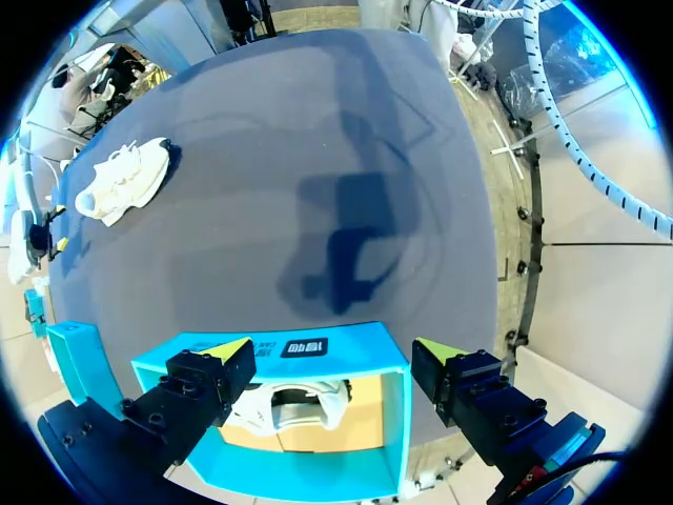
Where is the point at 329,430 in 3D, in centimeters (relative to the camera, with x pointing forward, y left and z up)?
(32.9, 1.0, -32.9)

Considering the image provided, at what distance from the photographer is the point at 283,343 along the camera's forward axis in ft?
0.92

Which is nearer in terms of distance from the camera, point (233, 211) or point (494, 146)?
point (233, 211)

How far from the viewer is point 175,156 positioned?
32.3 cm

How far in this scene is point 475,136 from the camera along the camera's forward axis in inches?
42.87

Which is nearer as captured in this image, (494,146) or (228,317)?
(228,317)

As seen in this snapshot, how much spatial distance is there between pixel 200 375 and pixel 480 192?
0.44 metres

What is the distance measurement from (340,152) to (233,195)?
0.605 ft

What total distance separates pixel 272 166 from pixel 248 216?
0.288ft

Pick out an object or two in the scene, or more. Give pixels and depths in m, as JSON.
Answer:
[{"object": "boxed shoe", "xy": [300, 404], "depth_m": 0.276}]

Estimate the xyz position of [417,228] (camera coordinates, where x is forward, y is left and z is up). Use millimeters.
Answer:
(327, -129, 45)

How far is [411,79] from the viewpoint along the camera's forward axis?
32.1 centimetres

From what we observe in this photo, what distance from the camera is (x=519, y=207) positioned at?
1.08m

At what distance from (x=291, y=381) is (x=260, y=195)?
26.8 cm

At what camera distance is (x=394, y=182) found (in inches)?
12.82

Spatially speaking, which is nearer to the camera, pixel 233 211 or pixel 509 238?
pixel 233 211

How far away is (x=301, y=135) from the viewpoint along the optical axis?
324mm

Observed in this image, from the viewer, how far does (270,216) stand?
1.071 ft
